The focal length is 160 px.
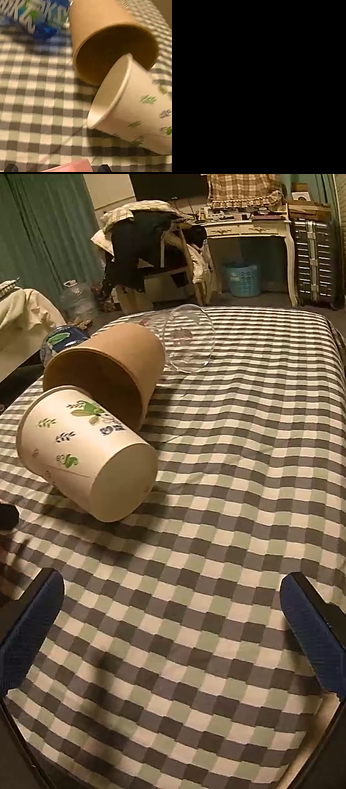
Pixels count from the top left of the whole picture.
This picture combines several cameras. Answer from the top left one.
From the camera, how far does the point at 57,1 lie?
163mm

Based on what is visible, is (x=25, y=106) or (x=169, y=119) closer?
(x=169, y=119)

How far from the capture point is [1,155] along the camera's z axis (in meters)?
0.118

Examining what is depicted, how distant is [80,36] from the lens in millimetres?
135

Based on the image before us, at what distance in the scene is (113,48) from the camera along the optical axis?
185 mm

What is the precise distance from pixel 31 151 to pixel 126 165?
3.64 inches

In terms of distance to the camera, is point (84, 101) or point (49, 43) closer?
point (84, 101)

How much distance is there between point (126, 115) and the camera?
109 millimetres

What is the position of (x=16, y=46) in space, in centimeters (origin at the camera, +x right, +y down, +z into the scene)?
(-8.4, -5.3, 18.5)

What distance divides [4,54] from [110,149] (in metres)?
0.160

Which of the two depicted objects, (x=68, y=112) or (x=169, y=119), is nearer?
(x=169, y=119)

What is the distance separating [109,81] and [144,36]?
0.056 m

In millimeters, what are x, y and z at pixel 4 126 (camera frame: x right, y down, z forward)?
(-75, 36, 132)

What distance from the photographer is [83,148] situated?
0.461 feet

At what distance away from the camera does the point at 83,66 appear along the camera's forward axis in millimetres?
165

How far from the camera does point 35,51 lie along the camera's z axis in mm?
187

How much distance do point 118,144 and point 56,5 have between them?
16.0cm
